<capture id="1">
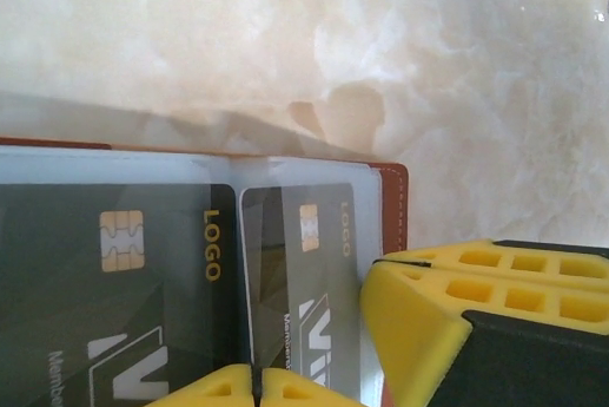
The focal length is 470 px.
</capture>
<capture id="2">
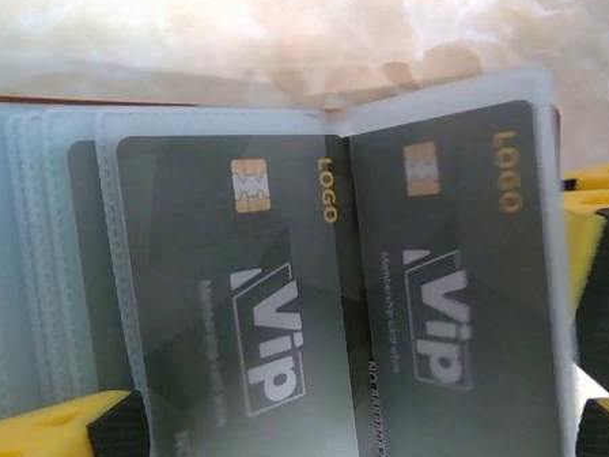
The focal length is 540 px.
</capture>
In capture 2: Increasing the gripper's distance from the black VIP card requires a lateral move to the left.
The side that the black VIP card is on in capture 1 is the left.
